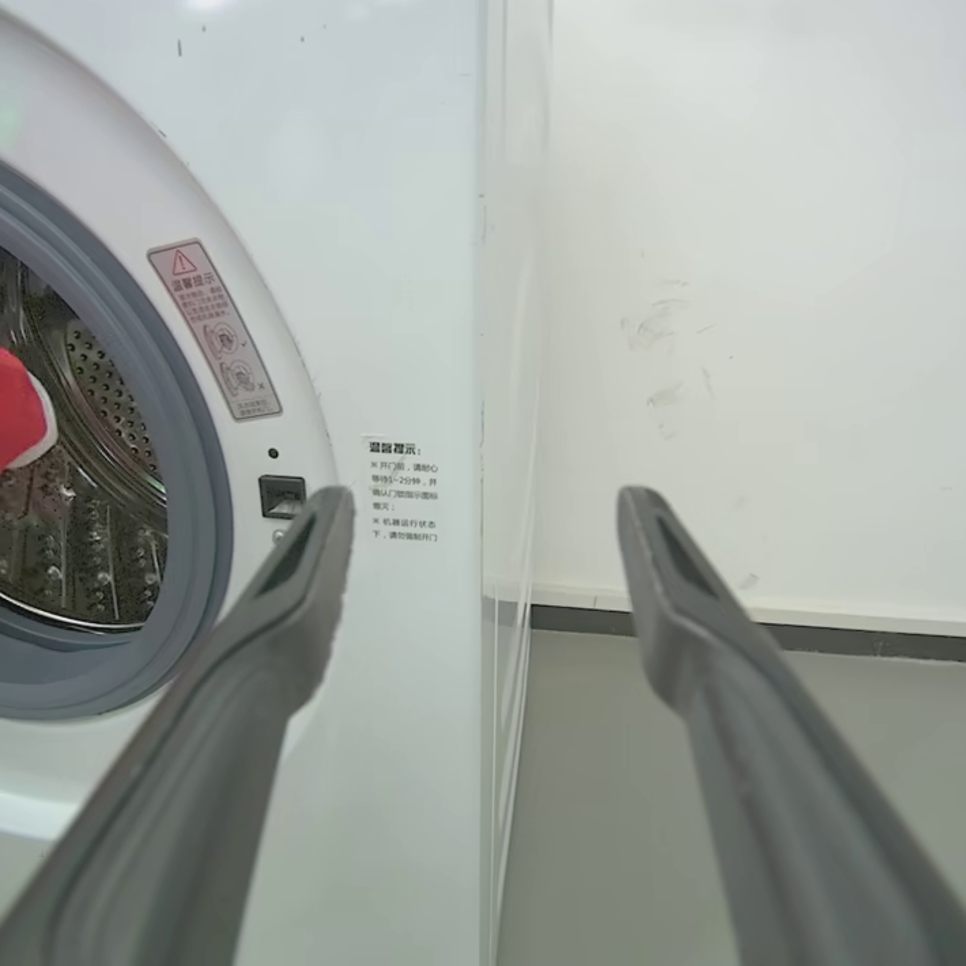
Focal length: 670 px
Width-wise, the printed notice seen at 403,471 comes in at 3.2 centimetres.
